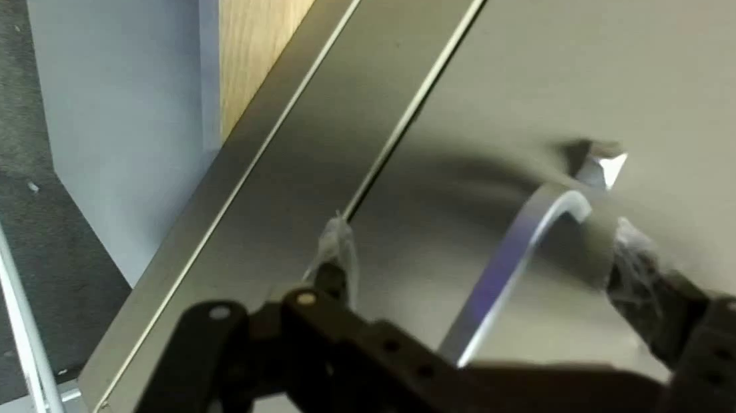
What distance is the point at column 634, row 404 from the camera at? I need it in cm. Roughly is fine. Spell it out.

eight centimetres

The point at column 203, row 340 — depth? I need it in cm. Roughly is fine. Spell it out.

ten centimetres

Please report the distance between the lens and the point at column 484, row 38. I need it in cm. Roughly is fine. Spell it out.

twenty-five centimetres

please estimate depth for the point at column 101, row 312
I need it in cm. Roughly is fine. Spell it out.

one hundred twenty-seven centimetres

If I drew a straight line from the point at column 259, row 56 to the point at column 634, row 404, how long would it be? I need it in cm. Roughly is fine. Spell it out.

thirty-one centimetres

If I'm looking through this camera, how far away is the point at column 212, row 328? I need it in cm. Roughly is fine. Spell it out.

ten centimetres

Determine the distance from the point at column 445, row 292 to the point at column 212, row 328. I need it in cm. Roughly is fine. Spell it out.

thirteen centimetres

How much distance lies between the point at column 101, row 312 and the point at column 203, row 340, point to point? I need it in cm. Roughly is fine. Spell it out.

one hundred thirty-six centimetres

